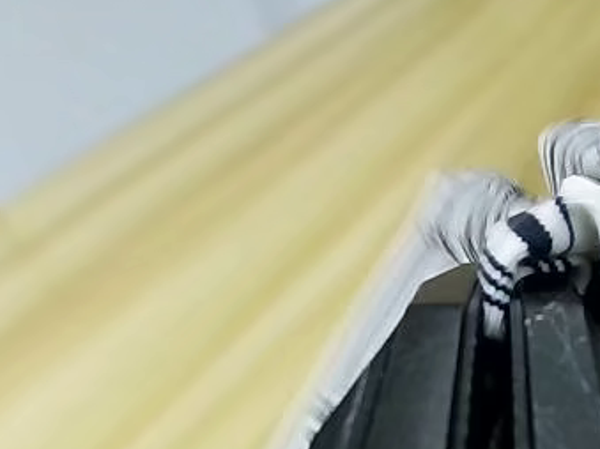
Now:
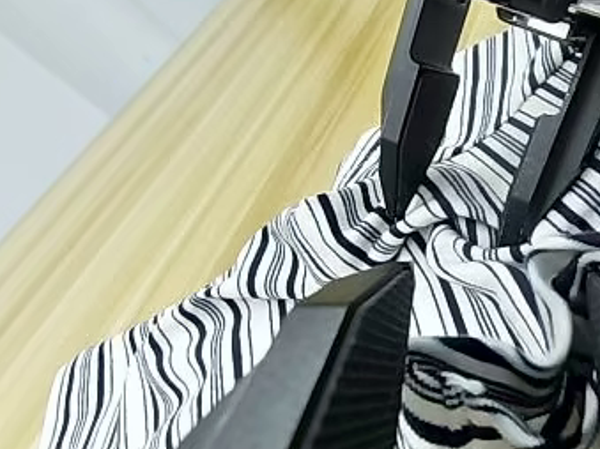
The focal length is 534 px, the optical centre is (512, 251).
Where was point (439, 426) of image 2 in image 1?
moved
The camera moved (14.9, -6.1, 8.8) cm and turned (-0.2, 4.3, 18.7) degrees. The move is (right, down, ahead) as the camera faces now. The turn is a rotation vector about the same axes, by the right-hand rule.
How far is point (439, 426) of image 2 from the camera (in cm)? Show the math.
In image 1: it moved, so can't triangulate
Depth ~ 10.3 cm
